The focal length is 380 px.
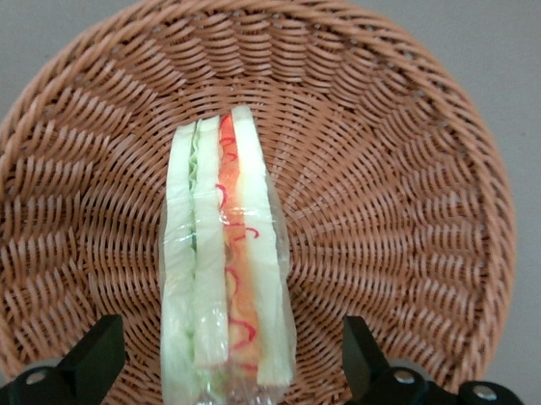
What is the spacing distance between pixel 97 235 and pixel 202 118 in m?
0.10

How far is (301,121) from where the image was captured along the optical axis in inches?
9.24

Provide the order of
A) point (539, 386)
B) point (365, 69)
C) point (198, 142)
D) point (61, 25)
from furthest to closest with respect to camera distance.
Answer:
point (539, 386), point (61, 25), point (365, 69), point (198, 142)

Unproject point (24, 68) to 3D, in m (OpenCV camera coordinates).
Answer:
(-0.158, -0.086, 0.236)

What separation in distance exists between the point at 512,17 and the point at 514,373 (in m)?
0.25

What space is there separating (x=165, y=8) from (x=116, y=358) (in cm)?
16.3

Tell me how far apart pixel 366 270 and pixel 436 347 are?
6.0 centimetres

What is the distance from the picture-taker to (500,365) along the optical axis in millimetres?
274

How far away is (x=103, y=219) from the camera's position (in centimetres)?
23.9

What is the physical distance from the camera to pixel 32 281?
0.22 metres

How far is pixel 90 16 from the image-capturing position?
0.24 m

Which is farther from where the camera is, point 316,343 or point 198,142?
point 316,343

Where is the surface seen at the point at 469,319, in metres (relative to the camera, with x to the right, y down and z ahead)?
(0.113, 0.066, 0.213)

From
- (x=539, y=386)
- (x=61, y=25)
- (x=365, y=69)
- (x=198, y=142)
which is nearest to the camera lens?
(x=198, y=142)

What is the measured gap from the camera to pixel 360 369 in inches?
4.78

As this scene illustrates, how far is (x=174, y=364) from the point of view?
0.13 m

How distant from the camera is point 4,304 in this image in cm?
20.3

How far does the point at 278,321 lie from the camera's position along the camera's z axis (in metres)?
0.14

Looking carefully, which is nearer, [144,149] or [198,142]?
[198,142]

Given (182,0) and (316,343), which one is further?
(316,343)

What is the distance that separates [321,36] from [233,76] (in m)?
0.06

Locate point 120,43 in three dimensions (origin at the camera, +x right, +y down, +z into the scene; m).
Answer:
(-0.077, -0.082, 0.190)

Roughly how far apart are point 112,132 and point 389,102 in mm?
166
